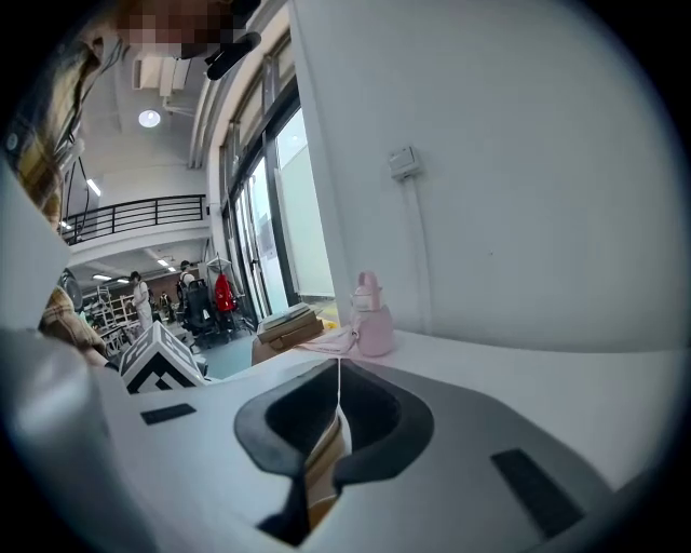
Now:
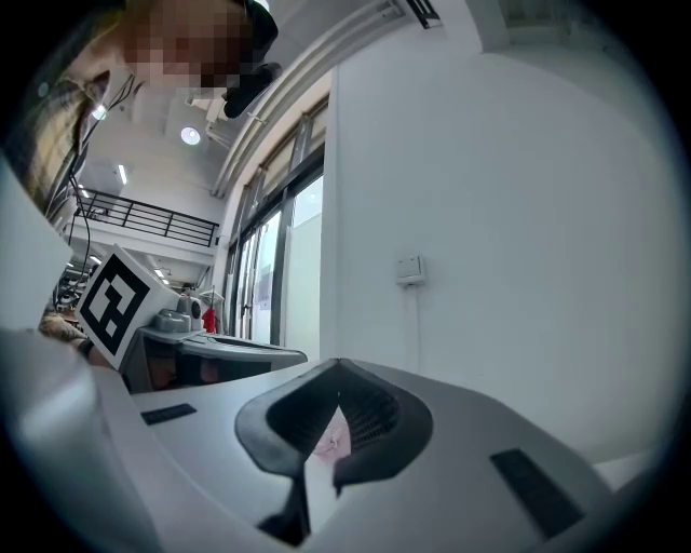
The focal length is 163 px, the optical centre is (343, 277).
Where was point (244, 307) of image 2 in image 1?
[252, 262]
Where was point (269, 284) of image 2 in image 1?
[270, 232]
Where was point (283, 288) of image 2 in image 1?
[284, 232]
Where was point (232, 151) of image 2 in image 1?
[198, 117]
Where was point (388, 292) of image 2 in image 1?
[385, 190]
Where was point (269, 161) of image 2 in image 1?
[239, 113]
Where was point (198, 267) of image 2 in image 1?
[197, 243]
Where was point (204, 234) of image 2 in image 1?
[194, 209]
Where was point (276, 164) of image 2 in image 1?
[248, 114]
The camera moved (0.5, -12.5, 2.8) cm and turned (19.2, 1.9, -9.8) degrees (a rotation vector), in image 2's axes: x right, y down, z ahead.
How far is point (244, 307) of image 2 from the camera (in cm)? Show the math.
Match in image 1: (252, 262)
Lens distortion: too large to triangulate
Depth by eye ~ 194.5 cm
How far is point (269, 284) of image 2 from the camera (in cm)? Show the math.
Match in image 1: (270, 232)
Lens distortion: small
Without the rotation = (270, 232) rotated by (-19.2, -1.9, 9.8) degrees = (271, 275)
Parallax in y = 275 - 284 = -9 px, too small to triangulate
Depth by eye ~ 163.6 cm
